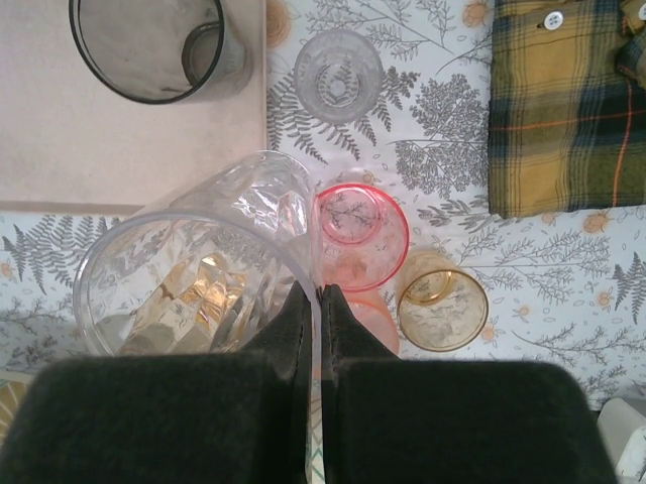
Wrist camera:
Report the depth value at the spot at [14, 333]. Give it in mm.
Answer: approximately 431 mm
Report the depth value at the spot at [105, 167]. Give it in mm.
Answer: approximately 373 mm
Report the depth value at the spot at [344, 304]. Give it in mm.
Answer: approximately 119 mm
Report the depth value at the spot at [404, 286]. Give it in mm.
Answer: approximately 322 mm
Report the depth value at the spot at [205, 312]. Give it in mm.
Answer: approximately 176 mm
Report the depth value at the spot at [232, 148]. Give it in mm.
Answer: approximately 363 mm
